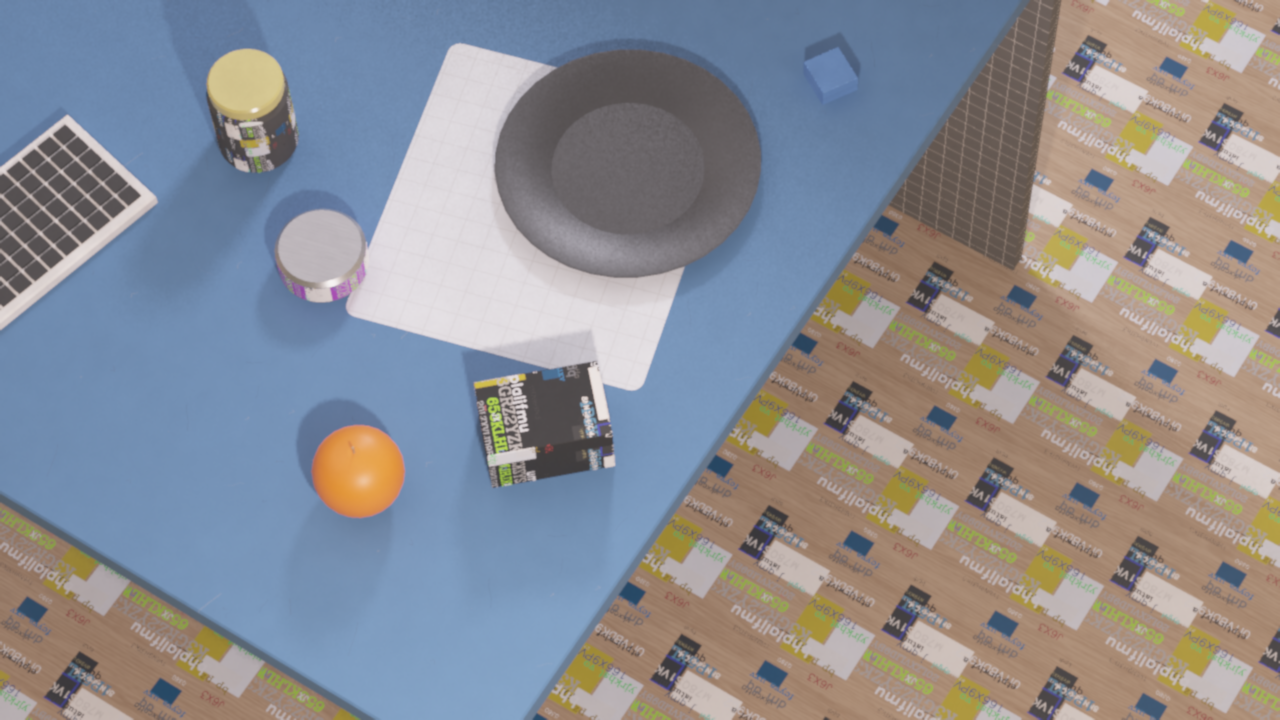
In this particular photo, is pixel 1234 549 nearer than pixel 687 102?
No

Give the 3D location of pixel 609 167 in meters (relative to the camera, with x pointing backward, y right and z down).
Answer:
(-3.151, -0.029, -0.182)

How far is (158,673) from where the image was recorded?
3591 mm

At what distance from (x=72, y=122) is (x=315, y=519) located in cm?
48.3

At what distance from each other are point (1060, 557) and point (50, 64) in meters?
1.21

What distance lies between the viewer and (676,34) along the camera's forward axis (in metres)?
3.22

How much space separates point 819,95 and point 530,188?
11.48 inches

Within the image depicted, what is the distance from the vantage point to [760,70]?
10.507 ft

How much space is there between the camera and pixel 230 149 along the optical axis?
10.272 ft

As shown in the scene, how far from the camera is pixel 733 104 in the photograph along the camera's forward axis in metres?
3.17

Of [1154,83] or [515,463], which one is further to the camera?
[1154,83]

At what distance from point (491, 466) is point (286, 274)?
282mm

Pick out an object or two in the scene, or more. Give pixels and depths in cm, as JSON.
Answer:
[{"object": "box", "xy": [545, 424], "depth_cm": 295.8}, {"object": "plate", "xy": [627, 163], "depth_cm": 315.3}]

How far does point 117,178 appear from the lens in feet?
10.32

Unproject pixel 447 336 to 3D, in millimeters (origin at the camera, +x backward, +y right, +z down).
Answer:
(-3076, -177, -22)

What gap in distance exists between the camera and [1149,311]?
3.77m

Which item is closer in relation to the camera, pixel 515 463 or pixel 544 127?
pixel 515 463

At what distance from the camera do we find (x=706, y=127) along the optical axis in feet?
10.38
